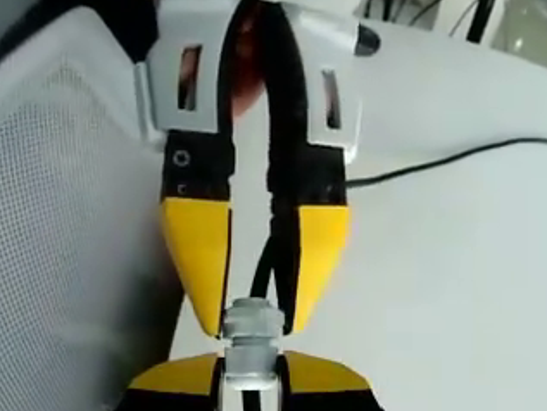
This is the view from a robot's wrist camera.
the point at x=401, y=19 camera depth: 70 inches
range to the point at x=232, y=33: 5 inches
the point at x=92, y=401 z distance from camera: 9 inches
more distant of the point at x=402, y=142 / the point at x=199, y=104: the point at x=402, y=142
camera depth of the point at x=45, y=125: 9 inches
